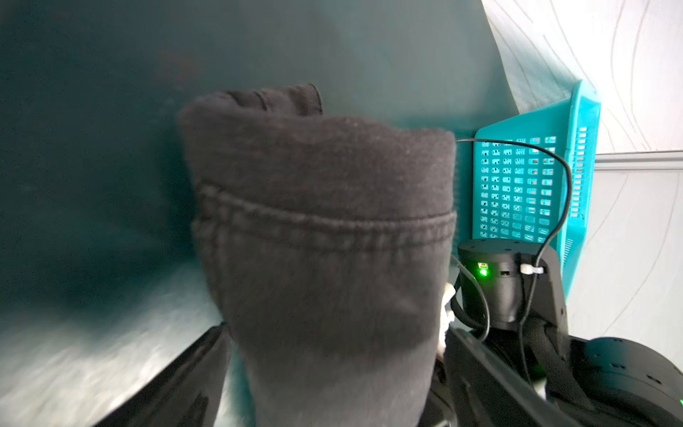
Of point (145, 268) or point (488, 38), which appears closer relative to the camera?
point (145, 268)

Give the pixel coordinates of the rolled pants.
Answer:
(324, 229)

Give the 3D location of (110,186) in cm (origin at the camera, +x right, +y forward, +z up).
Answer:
(-9.3, 9.6, 0.8)

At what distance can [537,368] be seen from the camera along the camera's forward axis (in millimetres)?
177

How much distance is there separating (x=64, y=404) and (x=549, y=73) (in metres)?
0.626

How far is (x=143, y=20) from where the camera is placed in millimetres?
97

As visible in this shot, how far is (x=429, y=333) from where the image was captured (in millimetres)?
95

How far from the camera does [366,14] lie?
0.177 m

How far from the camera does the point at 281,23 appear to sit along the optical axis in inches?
5.32

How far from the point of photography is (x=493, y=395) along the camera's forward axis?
66mm

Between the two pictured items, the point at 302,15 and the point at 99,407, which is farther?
the point at 302,15

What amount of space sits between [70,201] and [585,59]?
1.939 feet

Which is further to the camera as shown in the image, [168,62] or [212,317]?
[212,317]

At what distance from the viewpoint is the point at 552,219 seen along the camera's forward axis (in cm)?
26.1

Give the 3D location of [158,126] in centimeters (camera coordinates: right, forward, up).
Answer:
(-7.9, 10.4, 3.4)

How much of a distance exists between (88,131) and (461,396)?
16.4 cm

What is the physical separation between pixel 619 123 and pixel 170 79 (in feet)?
2.323

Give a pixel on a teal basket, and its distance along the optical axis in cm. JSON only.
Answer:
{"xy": [517, 185], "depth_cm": 28.9}

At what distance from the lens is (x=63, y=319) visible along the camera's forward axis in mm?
91
